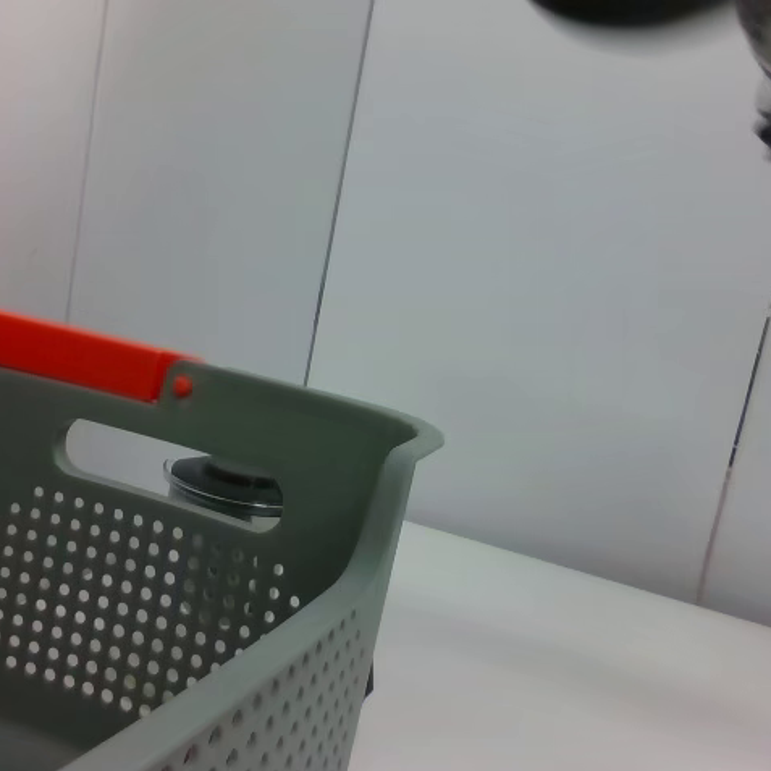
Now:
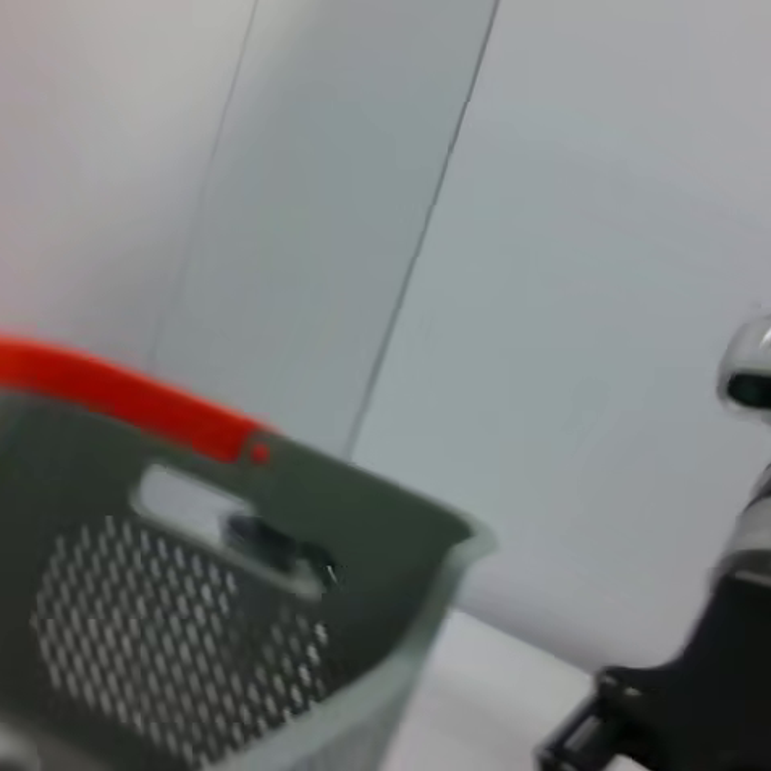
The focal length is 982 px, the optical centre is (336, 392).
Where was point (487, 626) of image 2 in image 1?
[481, 544]
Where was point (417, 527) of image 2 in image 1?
[362, 439]
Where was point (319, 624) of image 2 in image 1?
[278, 564]
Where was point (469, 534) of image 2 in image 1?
[411, 435]
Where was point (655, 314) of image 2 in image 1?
[602, 195]
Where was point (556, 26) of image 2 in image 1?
out of view
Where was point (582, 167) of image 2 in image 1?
[503, 54]
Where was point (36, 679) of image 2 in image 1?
out of view
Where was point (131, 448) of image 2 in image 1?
[48, 410]
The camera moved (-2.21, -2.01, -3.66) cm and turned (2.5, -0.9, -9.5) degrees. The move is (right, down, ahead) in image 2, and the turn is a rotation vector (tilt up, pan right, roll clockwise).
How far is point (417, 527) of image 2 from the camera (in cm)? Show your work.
Same point in image 1: (362, 439)
Lens distortion: small
Without the rotation = (362, 439) rotated by (-2.5, 0.9, 9.5) degrees = (366, 487)
Parallax in x = 366 - 417 = -51 px
Pixels from centre = 366 - 336 = 30 px
Depth = (focal length · move right - pixels from centre · move ahead) / parallax = (982 · (-2.21) - 30 · (-3.66)) / (-51) = (-2170.22 - (-109.8)) / (-51) = -2060.42 / (-51) = 40.4 cm
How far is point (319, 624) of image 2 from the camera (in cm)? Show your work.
Same point in image 1: (278, 564)
Lens distortion: small
Without the rotation = (278, 564) rotated by (-2.5, 0.9, 9.5) degrees = (262, 597)
Parallax in x = 262 - 319 = -57 px
Pixels from centre = 262 - 336 = -74 px
Depth = (focal length · move right - pixels from centre · move ahead) / parallax = (982 · (-2.21) - (-74) · (-3.66)) / (-57) = (-2170.22 - 270.84) / (-57) = -2441.06 / (-57) = 42.8 cm
